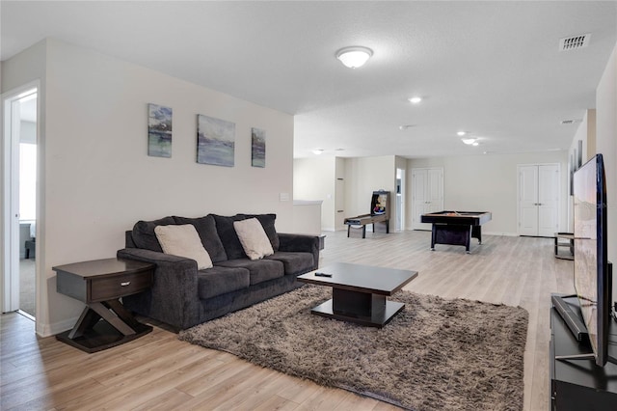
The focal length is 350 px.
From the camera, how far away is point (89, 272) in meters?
2.61

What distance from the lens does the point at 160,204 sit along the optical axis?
364cm

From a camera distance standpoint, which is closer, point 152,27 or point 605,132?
point 152,27

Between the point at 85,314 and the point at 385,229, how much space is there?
8.86 m

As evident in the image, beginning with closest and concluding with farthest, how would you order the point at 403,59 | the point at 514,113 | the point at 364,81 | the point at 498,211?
the point at 403,59 < the point at 364,81 < the point at 514,113 < the point at 498,211

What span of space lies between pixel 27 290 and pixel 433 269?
5.32 metres

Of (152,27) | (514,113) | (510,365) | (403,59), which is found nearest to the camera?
(510,365)

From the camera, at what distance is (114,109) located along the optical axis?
10.7ft

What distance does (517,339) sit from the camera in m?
2.69

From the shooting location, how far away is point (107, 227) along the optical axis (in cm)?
321

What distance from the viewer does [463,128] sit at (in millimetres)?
6523

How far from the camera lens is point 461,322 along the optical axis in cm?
304

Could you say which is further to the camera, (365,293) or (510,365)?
(365,293)

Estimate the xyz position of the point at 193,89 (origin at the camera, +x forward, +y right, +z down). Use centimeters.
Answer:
(397, -130, -131)

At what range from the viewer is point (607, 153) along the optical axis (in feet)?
11.0

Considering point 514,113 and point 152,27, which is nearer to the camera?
point 152,27

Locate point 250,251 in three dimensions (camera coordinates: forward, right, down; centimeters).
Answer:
(388, -64, 51)

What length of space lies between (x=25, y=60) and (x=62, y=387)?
9.01ft

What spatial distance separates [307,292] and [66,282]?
7.46 ft

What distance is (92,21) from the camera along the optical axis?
8.49 ft

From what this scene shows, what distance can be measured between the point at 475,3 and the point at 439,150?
7715mm

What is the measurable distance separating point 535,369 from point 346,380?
4.09ft

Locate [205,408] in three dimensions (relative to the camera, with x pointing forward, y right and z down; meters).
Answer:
(1.87, -0.54, 1.08)
